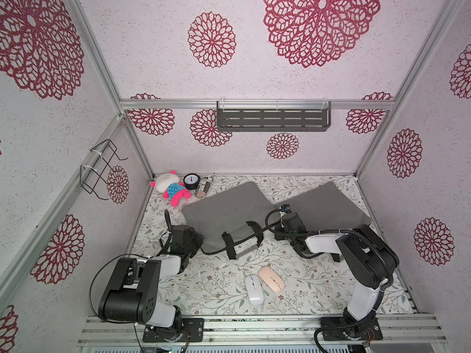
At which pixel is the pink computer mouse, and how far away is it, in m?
(270, 277), 0.850 m
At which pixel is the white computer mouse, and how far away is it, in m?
(254, 290), 0.825 m
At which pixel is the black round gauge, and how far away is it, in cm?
(191, 181), 116.9 cm
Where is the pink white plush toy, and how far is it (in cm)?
(170, 184), 110.7 cm
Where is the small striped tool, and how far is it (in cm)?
(204, 188), 113.0 cm
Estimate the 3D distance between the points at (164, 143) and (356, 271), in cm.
100.6
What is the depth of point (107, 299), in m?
0.444
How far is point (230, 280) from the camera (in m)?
0.870
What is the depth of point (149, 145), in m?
1.126
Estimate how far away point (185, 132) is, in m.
1.071
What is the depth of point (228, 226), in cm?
97.4
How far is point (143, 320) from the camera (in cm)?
43.7
